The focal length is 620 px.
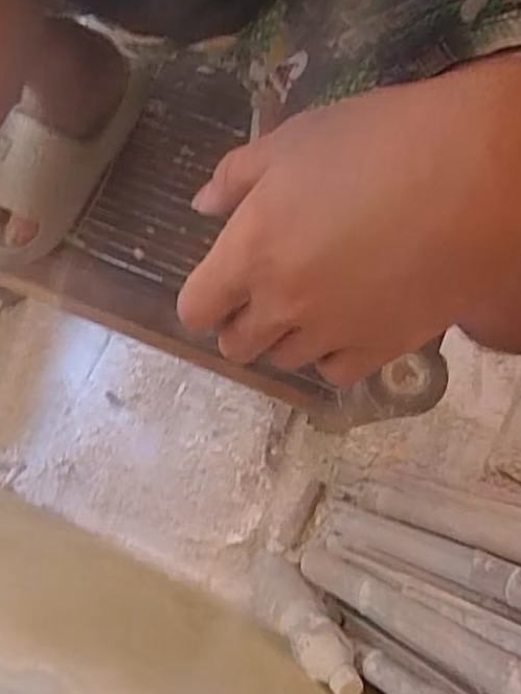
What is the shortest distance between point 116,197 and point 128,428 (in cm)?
39.5

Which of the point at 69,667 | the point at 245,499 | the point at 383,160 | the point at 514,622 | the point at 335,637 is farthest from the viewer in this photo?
the point at 245,499

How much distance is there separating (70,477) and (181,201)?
467mm

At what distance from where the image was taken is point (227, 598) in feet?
2.846

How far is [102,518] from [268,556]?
0.243 metres

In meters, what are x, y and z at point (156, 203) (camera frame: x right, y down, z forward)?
(-0.109, -0.150, 0.650)

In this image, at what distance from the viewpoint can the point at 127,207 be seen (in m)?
0.646

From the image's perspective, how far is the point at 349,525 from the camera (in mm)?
859

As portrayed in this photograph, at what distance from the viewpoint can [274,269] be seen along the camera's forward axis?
19.0 cm

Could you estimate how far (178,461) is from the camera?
92.0 centimetres

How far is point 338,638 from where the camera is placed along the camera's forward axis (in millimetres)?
702

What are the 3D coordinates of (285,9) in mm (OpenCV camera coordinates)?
(16, -220, 405)

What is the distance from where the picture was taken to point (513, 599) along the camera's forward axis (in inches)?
24.46

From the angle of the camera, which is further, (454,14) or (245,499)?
(245,499)

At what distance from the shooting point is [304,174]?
18.3 centimetres

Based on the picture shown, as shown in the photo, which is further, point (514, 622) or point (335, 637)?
point (335, 637)

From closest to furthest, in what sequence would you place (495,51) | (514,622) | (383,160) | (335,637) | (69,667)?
(383,160) < (495,51) < (69,667) < (514,622) < (335,637)

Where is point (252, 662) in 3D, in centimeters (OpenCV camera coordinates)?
(-0.9, 34.3, 68.0)

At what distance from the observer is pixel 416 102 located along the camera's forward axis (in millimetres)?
166

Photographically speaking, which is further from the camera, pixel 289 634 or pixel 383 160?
pixel 289 634

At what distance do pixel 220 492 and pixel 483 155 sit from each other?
2.639 ft

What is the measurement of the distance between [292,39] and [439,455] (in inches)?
26.72

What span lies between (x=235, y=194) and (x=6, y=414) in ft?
2.647
